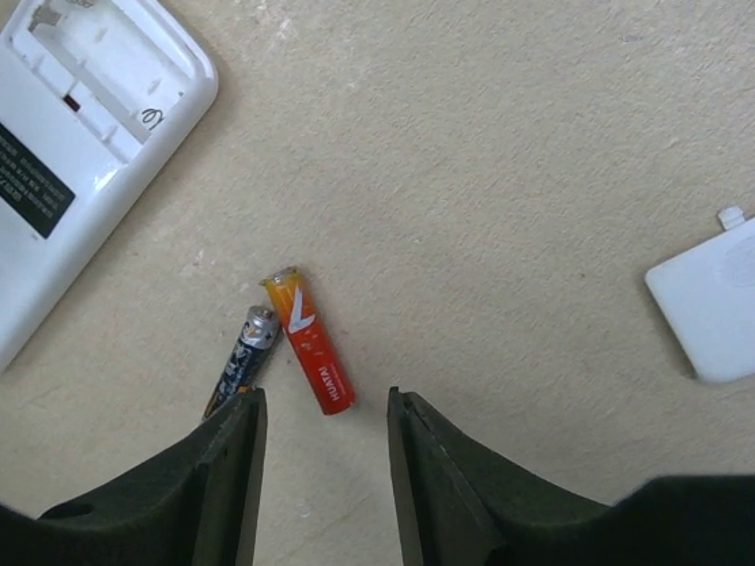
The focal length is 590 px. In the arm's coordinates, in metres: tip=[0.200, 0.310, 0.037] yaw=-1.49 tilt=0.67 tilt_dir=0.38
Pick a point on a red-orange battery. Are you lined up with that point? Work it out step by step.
Red-orange battery: at (286, 287)
Where the gripper would land, going straight down: (342, 373)
Offset right in the picture: about -0.015 m
Offset up in the picture: about 0.024 m
Picture right, in the arm's axes = (cos(yaw), sin(yaw)) = (cos(-1.49), sin(-1.49)) = (0.081, -0.997)
Picture up, in the arm's axes = (-sin(yaw), cos(yaw)) = (0.997, 0.081)
Move = offset right * picture right + offset up * picture up = -0.015 * (0.081, -0.997) + 0.024 * (0.997, 0.081) = (0.023, 0.017) m
Goal = tip + move = (0.200, 0.310) + (0.023, 0.017) = (0.223, 0.327) m
Distance to move = sqrt(0.023^2 + 0.017^2) = 0.029 m
Lined up (within 0.02 m)? 0.029 >= 0.02, so no
